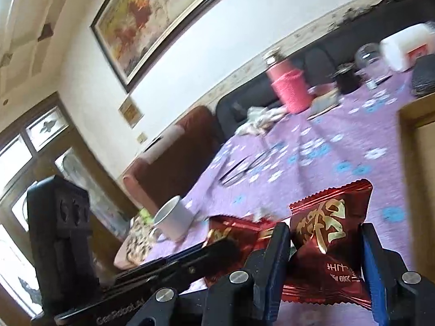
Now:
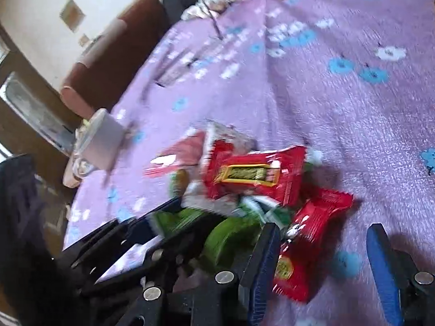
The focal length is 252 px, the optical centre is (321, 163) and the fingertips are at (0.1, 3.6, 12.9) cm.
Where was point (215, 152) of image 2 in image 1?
[260, 224]
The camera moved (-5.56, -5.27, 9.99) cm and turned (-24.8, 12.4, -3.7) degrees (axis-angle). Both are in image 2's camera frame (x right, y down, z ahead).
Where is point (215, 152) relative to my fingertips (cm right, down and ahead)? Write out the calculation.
Same point in image 1: (260, 224)
Lens distortion: too large to triangulate
Estimated depth: about 16.9 cm
Right of the camera: about -7.6 cm
Down from the camera: about -0.8 cm
Offset = (right, down, depth) - fingertips = (-7.6, -0.8, 16.9) - (0.1, 3.6, 12.9) = (-7.7, -4.4, 4.0) cm
Between the fingers? no
